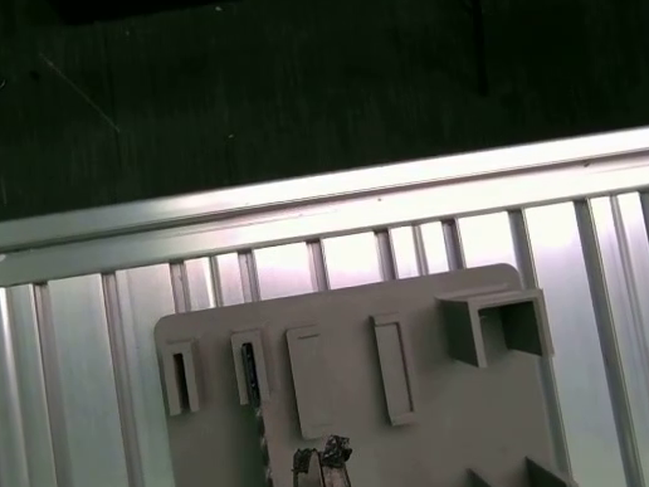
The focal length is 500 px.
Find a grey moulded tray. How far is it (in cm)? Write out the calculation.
Position in the image: (419, 369)
Edge pixels: (174, 462), (544, 404)
Apparent size = sqrt((544 - 174)**2 + (462 - 404)**2) = 375 px
Physical size ~ 20.8 cm
Depth = focal length * physical size / apparent size = 500 * 20.8 / 375 = 27.7 cm
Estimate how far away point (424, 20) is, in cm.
113.1
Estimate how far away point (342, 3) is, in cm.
113.7
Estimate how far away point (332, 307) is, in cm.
27.6
